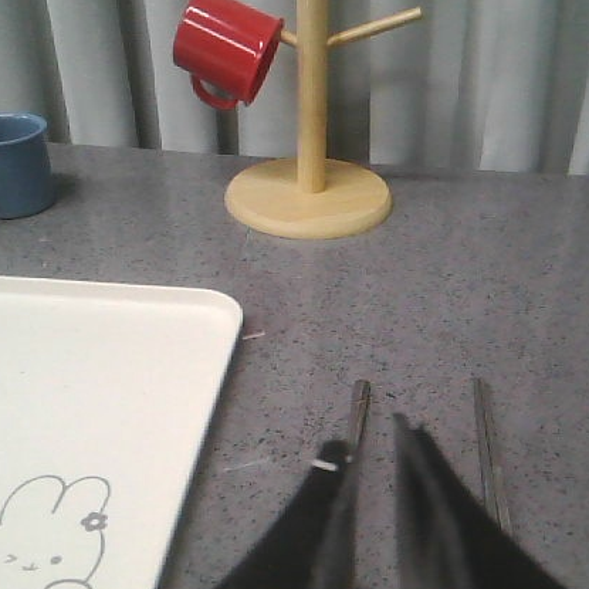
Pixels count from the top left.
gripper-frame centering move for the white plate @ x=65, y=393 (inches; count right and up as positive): (-7, -5)
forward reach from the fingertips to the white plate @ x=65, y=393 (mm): 257
